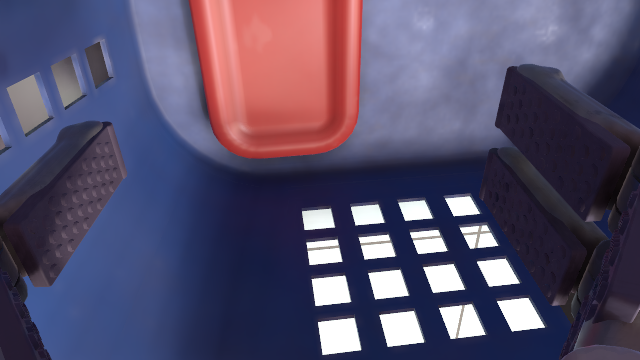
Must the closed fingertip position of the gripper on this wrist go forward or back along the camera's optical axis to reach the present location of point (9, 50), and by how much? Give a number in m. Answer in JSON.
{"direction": "forward", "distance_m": 0.036}

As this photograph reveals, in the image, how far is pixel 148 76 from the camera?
0.912 feet

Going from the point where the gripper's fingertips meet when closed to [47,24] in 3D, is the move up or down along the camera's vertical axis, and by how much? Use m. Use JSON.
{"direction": "up", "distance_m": 0.057}

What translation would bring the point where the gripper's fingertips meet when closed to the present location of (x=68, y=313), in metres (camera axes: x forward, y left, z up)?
(0.059, 0.105, -0.067)

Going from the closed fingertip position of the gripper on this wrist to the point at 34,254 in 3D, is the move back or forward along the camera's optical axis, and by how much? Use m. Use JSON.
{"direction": "back", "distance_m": 0.039}

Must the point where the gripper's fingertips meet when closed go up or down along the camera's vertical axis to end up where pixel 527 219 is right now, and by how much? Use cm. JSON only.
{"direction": "down", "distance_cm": 2.0}

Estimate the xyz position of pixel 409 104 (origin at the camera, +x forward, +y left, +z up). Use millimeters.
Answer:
(312, -64, 54)

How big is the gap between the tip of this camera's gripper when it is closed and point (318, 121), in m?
0.167

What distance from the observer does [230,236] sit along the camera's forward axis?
277 millimetres

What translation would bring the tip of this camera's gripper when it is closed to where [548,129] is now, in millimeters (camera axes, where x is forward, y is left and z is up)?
(-28, -57, 2)

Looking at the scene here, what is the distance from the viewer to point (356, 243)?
0.279 meters

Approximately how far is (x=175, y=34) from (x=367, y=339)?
0.688 ft

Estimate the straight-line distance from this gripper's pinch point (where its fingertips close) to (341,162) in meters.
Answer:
0.200

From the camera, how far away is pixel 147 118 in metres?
0.277

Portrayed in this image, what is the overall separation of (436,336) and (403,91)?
16.3 centimetres

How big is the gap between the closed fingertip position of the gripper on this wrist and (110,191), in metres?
0.058

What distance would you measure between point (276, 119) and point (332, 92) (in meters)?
0.041

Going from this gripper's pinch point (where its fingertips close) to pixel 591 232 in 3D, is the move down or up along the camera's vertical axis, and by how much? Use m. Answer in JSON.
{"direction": "down", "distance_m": 0.022}

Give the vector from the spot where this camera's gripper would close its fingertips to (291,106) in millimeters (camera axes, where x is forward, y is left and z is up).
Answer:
(155, 15, 38)

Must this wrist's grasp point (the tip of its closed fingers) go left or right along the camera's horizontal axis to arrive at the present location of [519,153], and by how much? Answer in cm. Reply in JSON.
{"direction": "right", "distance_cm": 6.3}
